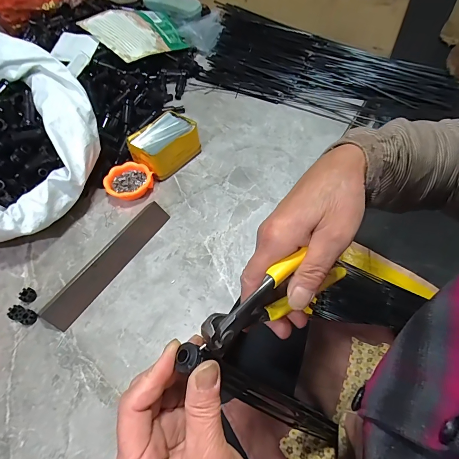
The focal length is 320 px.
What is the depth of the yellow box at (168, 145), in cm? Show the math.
Endpoints: (135, 161), (195, 121)
Actual size ≈ 12.8 cm
Size in pixels = √((195 - 135)² + (161 - 121)²) = 72 px
Distance from the camera = focal length × actual size / size in pixels = 320 × 12.8 / 72 = 56.9 cm
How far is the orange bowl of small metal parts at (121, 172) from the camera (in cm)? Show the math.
Endpoints: (102, 181), (153, 181)
Actual size ≈ 8.6 cm
Size in pixels = 153 - 102 = 51 px
Distance from the camera = focal length × actual size / size in pixels = 320 × 8.6 / 51 = 54.0 cm
